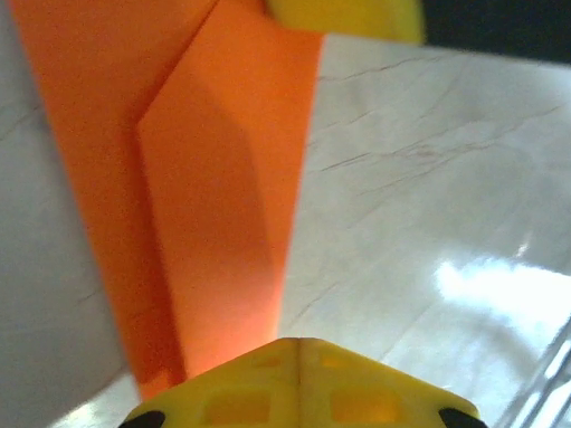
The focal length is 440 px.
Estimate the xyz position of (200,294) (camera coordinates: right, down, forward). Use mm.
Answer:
(-20, 19, 104)

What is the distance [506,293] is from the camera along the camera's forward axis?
0.188 meters

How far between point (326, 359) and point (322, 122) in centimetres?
6.1

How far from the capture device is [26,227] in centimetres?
8.2

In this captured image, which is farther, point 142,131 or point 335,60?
point 335,60

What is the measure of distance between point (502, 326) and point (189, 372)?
0.145 m

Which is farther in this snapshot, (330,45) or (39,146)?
(330,45)

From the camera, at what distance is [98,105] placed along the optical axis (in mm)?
84

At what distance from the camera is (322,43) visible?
0.360ft

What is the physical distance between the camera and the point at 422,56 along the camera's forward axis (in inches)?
5.21

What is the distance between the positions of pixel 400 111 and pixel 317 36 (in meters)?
0.038

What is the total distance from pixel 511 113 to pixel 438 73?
0.048 metres

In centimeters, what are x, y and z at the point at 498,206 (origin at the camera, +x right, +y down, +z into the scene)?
(8.5, -0.3, 17.2)

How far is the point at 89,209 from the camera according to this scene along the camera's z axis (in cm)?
8.7

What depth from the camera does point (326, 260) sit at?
12.5 cm

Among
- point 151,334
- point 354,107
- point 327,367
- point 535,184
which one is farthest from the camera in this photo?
point 535,184

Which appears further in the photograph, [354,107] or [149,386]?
[354,107]

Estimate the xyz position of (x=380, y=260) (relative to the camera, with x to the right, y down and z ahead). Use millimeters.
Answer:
(30, 15, 138)

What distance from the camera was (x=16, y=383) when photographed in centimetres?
8.6

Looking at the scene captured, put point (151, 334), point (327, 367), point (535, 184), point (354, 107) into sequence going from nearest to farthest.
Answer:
point (327, 367) → point (151, 334) → point (354, 107) → point (535, 184)

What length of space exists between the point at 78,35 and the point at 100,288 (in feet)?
0.163

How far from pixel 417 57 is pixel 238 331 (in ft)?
0.312

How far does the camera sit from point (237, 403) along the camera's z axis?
73 millimetres
